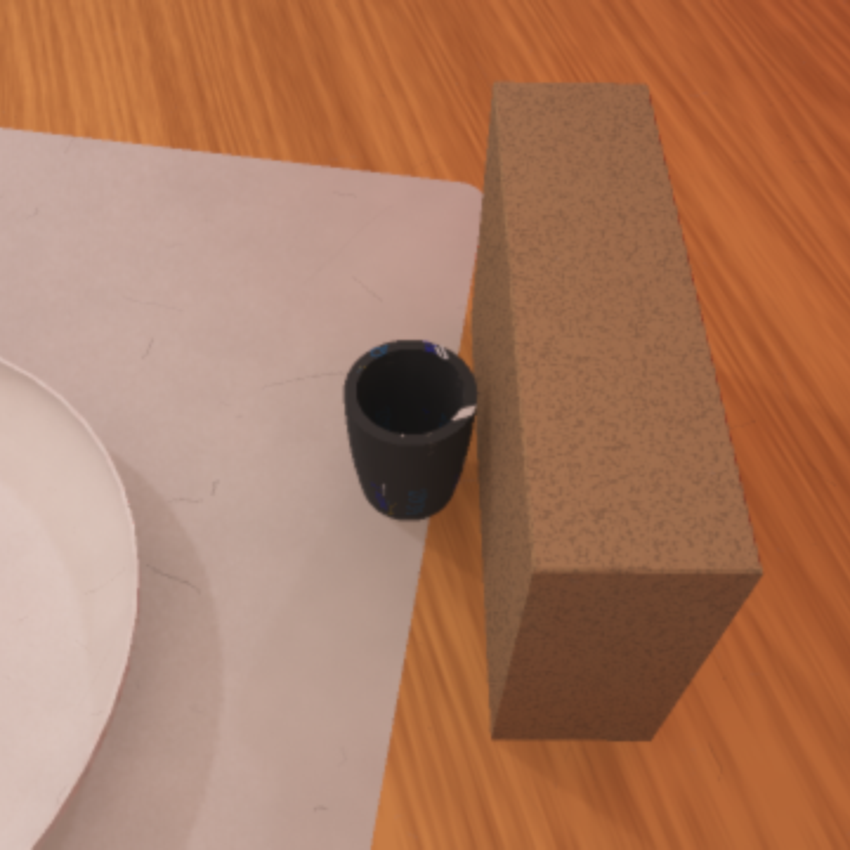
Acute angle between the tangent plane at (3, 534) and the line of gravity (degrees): 90 deg
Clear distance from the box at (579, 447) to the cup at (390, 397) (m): 0.004 m
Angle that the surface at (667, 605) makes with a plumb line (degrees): 0 deg
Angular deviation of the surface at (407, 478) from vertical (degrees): 3 deg
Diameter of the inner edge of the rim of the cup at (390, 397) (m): 0.037 m
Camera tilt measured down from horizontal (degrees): 54 deg
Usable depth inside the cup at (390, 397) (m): 0.053 m
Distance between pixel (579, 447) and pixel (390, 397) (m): 0.130 m
